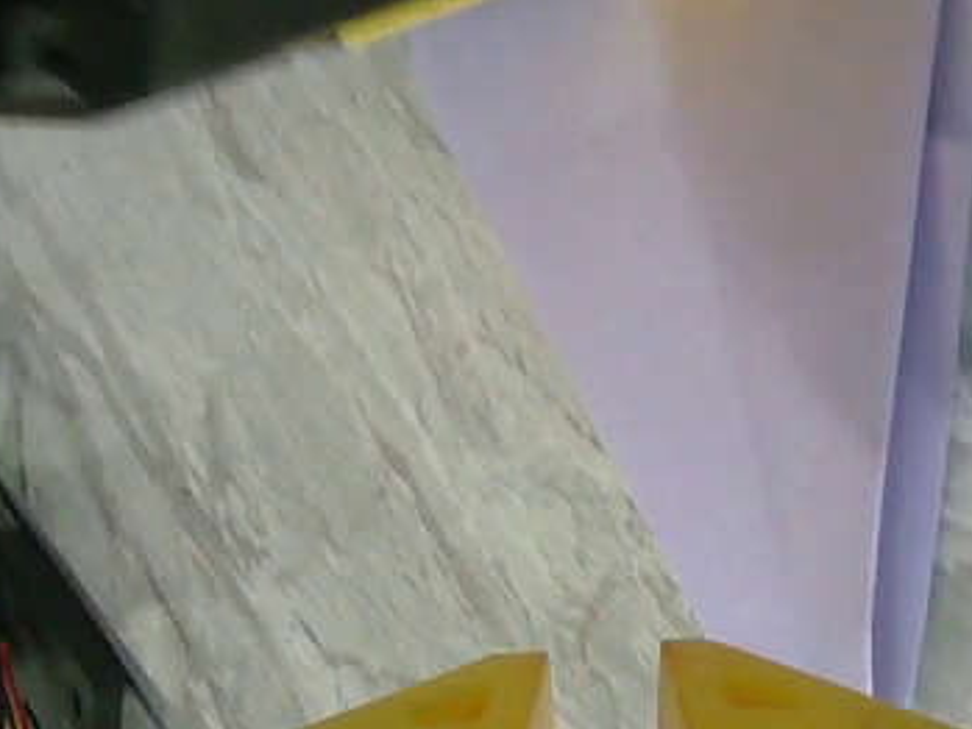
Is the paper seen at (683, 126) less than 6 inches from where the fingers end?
Yes.
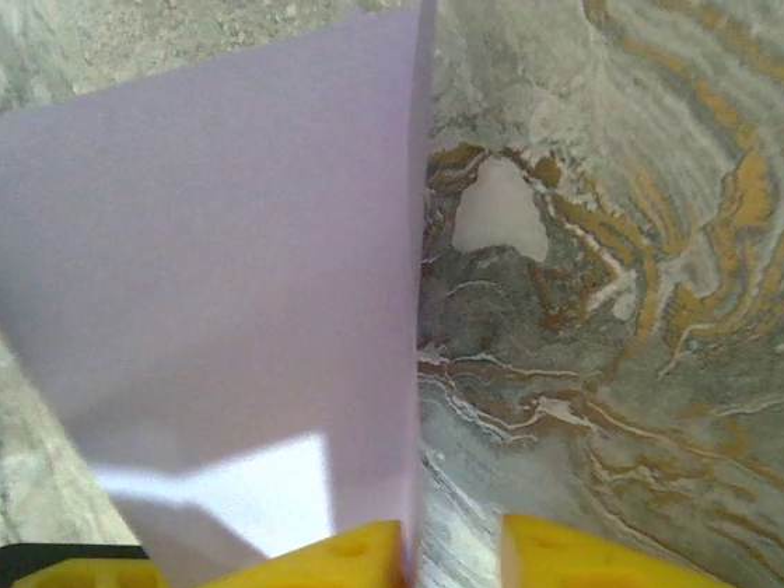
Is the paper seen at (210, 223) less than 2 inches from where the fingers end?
No.
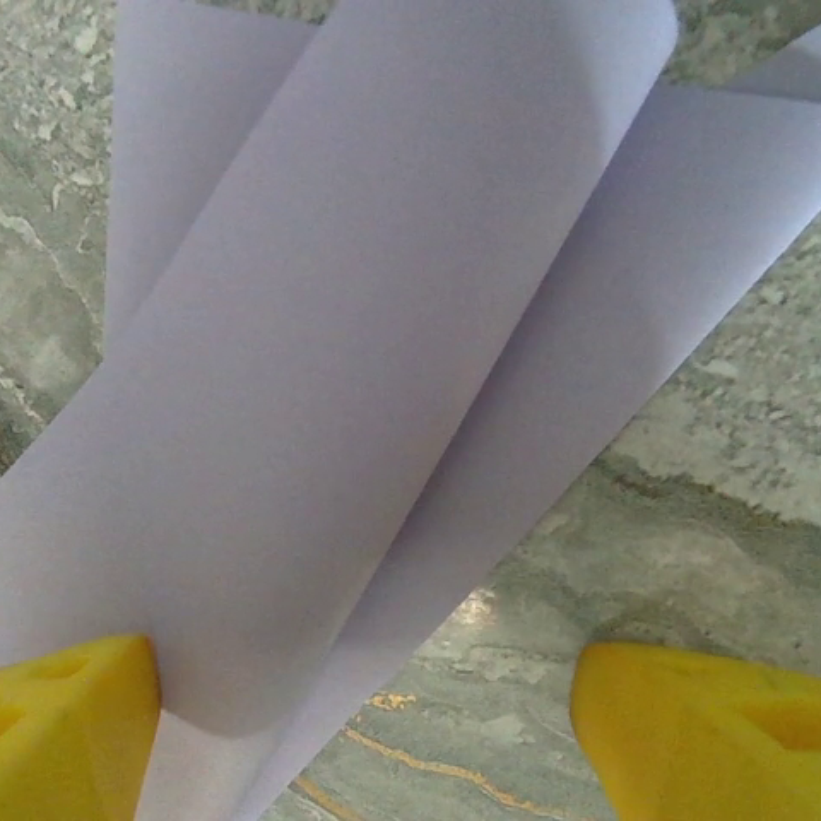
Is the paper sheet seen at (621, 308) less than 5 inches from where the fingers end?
Yes.
